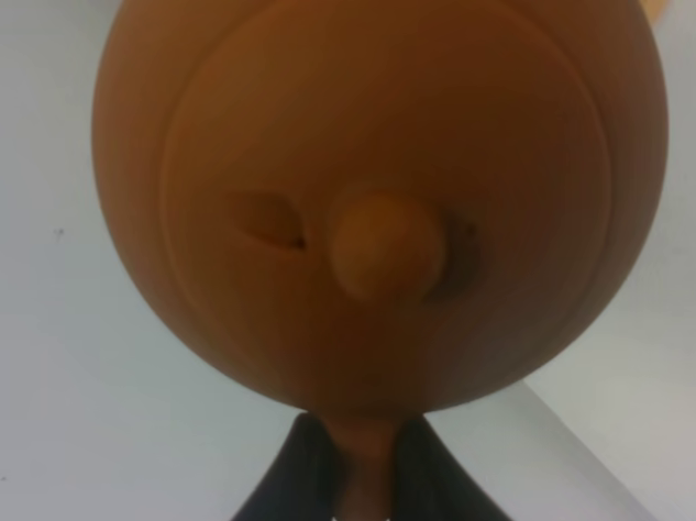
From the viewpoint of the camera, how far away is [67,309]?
283 mm

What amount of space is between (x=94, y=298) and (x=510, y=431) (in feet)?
0.801

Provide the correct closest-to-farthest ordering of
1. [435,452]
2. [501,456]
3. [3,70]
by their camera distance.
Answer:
1. [435,452]
2. [3,70]
3. [501,456]

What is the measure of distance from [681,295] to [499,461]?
0.514 ft

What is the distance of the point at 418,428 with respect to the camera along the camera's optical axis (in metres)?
0.109

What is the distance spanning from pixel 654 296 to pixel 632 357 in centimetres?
4.8

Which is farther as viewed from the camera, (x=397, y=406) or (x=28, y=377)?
(x=28, y=377)

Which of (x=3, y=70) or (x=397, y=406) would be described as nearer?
(x=397, y=406)

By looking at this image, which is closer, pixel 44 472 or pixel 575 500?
pixel 44 472

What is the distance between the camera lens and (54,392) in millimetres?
294

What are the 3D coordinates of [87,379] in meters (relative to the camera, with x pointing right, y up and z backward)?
(-0.115, -0.053, -0.296)

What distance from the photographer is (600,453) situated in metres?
0.415

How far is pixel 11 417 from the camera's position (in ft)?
0.960

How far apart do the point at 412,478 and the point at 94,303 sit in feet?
0.733

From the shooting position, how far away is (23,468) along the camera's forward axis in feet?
0.990

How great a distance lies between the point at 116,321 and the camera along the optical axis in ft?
0.955

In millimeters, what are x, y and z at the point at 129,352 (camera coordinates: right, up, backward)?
(-97, -41, -298)

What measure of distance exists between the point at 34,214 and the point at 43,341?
0.183ft

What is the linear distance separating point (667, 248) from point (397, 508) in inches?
8.50

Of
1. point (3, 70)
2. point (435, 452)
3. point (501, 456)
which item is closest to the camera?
point (435, 452)

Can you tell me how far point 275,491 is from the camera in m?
0.091

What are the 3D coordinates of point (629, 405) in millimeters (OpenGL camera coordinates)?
(151, -78, -360)

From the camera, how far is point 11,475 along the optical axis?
11.86 inches
